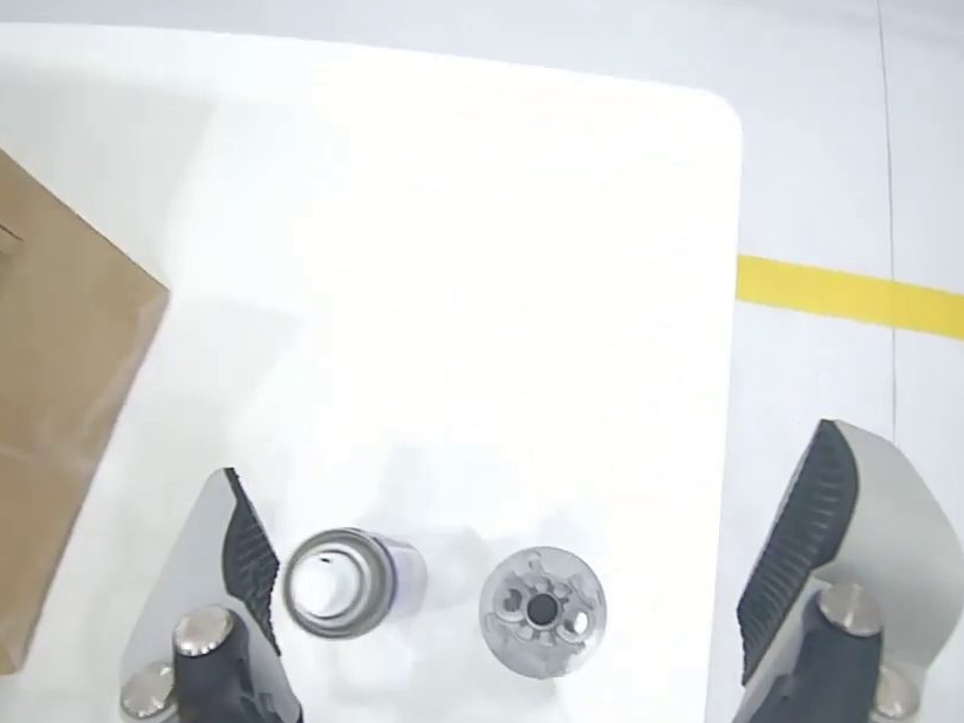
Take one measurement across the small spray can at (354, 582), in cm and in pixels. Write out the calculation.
Real span ≈ 4.0 cm
Edge pixels: (354, 529), (354, 636)
Apparent span = 636 - 529 = 107 px
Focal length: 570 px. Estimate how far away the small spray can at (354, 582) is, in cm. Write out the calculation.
Distance from the camera = focal length × real span / apparent span = 570 × 4.0 / 107 = 21.3 cm
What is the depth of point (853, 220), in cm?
110.9
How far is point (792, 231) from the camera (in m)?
1.094
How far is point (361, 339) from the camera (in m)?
0.336
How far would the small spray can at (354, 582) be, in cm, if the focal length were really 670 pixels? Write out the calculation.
Distance from the camera = focal length × real span / apparent span = 670 × 4.0 / 107 = 25.0 cm
